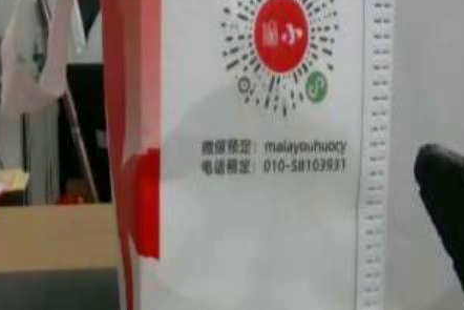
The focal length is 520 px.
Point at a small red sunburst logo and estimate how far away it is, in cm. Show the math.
Location: (279, 27)
Edges: (221, 25), (334, 39)
Size in the image = √((334 − 221)² + (39 − 25)²) = 114 px
Actual size ≈ 3.9 cm
Depth = focal length × actual size / size in the image = 520 × 3.9 / 114 = 17.8 cm
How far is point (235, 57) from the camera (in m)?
0.175
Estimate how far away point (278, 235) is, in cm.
18.2
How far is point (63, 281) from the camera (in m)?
0.544
